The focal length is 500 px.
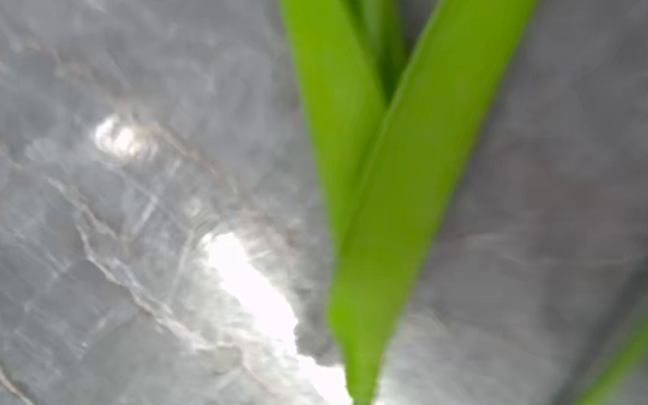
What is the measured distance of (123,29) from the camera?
0.108 meters

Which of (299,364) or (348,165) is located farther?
(299,364)

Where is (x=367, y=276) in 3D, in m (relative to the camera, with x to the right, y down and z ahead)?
(0.009, 0.014, 0.098)

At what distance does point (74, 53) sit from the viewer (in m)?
0.110

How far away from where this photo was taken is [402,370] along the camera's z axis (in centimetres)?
11.8

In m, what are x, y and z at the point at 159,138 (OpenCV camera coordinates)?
(-0.032, -0.012, 0.112)

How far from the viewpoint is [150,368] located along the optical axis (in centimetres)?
12.6

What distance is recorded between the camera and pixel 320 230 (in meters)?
0.112

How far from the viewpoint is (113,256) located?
4.73 inches

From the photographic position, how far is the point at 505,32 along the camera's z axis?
87mm

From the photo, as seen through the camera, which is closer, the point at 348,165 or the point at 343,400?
the point at 348,165

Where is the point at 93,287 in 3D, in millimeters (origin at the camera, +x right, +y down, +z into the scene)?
(-50, 18, 123)

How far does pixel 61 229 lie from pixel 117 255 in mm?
12

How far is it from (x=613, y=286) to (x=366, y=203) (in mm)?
62

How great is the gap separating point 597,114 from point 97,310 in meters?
0.117

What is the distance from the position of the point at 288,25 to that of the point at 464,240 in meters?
0.054

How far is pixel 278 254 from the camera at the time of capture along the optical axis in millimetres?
115

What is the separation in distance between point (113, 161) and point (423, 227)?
0.215 ft

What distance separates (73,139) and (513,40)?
8.9cm

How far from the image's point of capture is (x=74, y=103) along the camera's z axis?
113 millimetres

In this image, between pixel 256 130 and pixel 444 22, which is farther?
pixel 256 130
